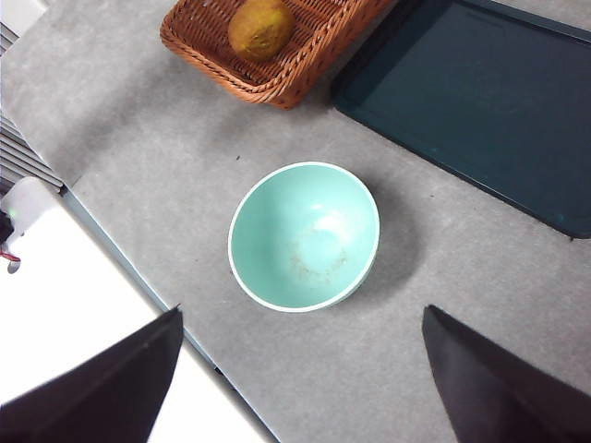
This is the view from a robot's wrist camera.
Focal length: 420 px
The dark tray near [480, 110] lies roughly 302 mm from the fingertips.
The in-plane displacement between the gripper axis and the yellowish fruit amounts to 39 mm to the left and 99 mm up.
The yellowish fruit has a depth from the camera of 399 mm.
